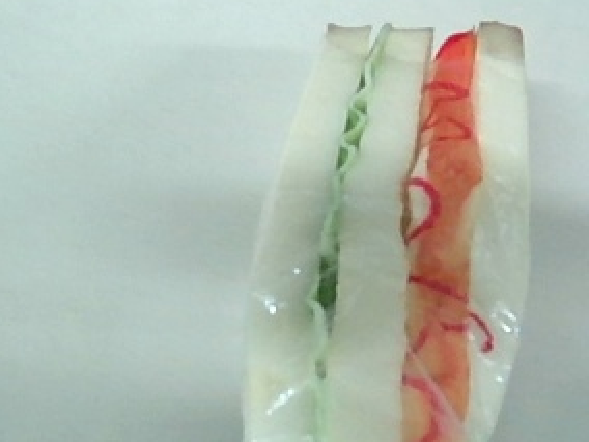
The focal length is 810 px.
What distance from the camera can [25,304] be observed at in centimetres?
28.0

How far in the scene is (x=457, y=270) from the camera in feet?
0.43

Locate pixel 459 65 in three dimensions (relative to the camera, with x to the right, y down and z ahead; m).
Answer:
(0.032, -0.030, 0.154)

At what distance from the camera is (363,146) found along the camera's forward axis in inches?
5.69

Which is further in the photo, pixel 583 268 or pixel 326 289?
pixel 583 268

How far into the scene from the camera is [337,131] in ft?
0.49

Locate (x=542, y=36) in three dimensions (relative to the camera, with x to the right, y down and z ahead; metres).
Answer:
(0.081, -0.060, 0.254)

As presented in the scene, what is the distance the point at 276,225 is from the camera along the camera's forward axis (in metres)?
0.14

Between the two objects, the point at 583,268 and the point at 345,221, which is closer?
the point at 345,221

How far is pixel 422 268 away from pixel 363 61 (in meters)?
0.05

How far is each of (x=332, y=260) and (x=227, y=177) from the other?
0.14 meters

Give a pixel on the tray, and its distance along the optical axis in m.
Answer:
[30, 250], 0.276 m

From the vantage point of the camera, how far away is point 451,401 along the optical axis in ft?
0.40

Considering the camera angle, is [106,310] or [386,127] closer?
[386,127]

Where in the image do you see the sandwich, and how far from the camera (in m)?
(388, 372), 0.123 m

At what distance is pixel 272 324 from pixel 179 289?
0.483ft

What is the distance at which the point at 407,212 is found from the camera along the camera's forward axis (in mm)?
136

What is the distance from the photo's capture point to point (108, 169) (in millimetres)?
270
